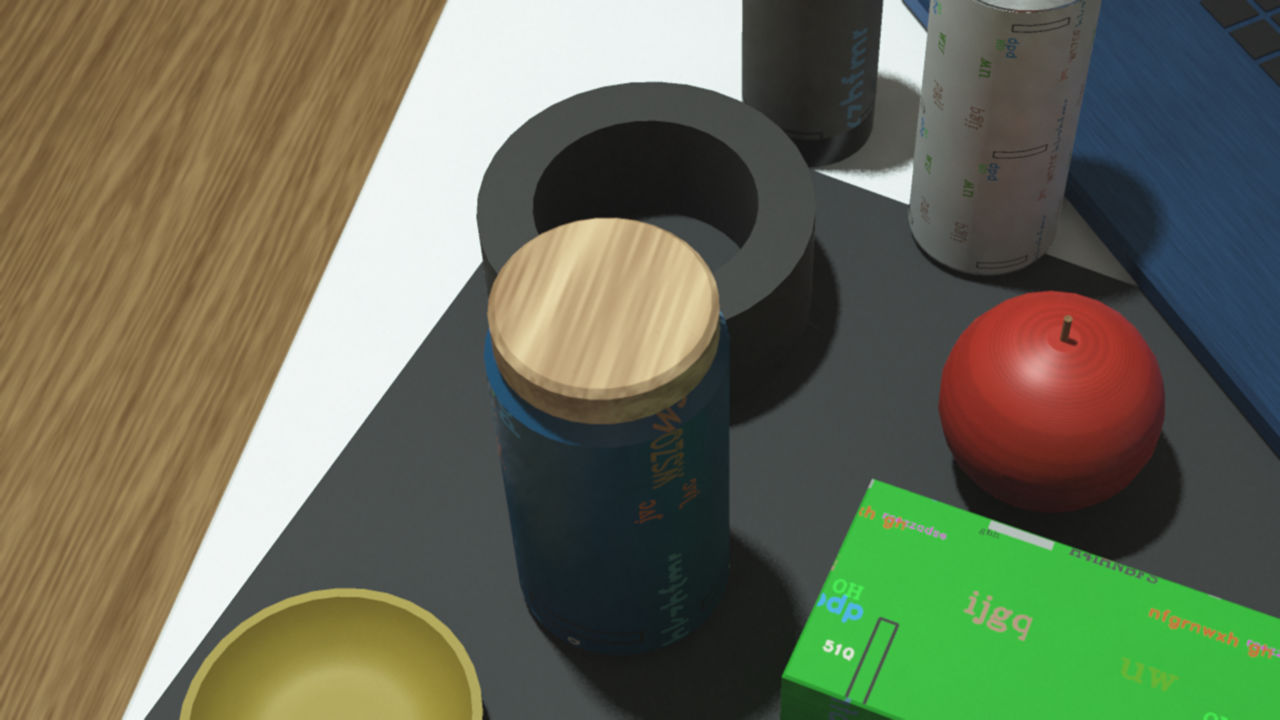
> Of the spot at (806, 350) and the spot at (702, 361), which sits deeper in the scene?
The spot at (806, 350)
> Next, the distance between the spot at (1140, 657) and the jar seen at (613, 432). Roughly is fine.
6 inches
> How far off is the jar seen at (613, 432) from whoever took this picture? Roughly is fine.
21 inches
